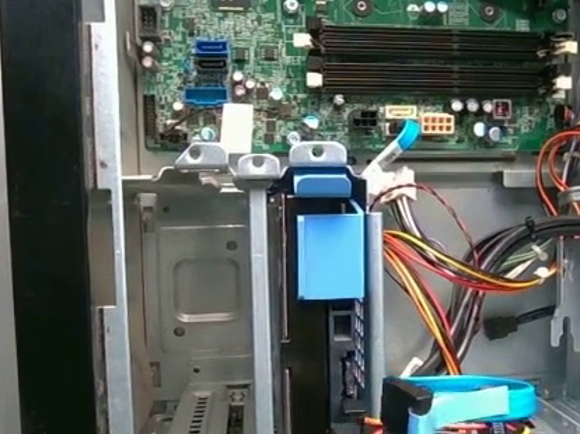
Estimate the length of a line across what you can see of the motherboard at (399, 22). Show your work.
Physical size ~ 24.2 cm
Opposite edges: (137, 22), (566, 22)
Apparent size = 566 - 137 = 429 px
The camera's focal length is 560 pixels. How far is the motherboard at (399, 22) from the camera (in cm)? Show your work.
Distance from the camera = focal length * physical size / apparent size = 560 * 24.2 / 429 = 31.6 cm
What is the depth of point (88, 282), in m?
0.14
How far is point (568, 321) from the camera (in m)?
0.29
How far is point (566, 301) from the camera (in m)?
0.29
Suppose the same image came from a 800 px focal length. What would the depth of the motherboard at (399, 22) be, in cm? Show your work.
Distance from the camera = focal length * physical size / apparent size = 800 * 24.2 / 429 = 45.1 cm
